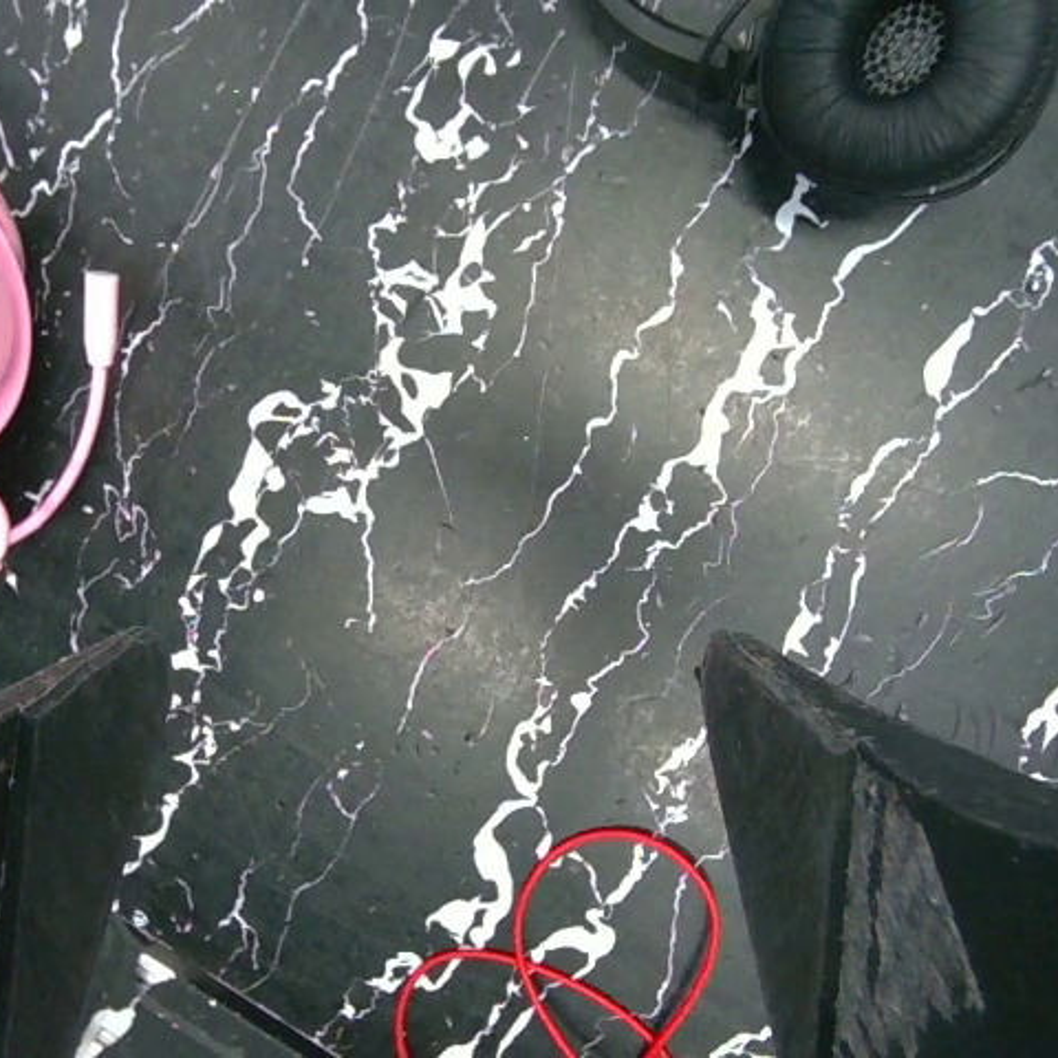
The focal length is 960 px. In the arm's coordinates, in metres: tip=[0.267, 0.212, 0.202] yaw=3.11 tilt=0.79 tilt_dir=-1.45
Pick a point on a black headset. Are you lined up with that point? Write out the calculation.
Black headset: pixel (889, 87)
Going straight down, the gripper lands at: (535, 535)
Gap right in the picture ≈ 0.099 m
Gap up in the picture ≈ 0.124 m
Picture right, in the arm's axes = (cos(yaw), sin(yaw)) = (cos(3.11), sin(3.11)) = (-1.000, 0.032)
Picture up, in the arm's axes = (-sin(yaw), cos(yaw)) = (-0.032, -1.000)
Move = gap right · picture right + gap up · picture up = 0.099 · (-1.000, 0.032) + 0.124 · (-0.032, -1.000) = (-0.103, -0.121) m
New position = tip + move = (0.267, 0.212) + (-0.103, -0.121) = (0.164, 0.091) m
Length of the move = √((-0.103)² + (-0.121)²) = 0.159 m
Lined up (within 0.02 m)? 0.159 ≥ 0.02, so no
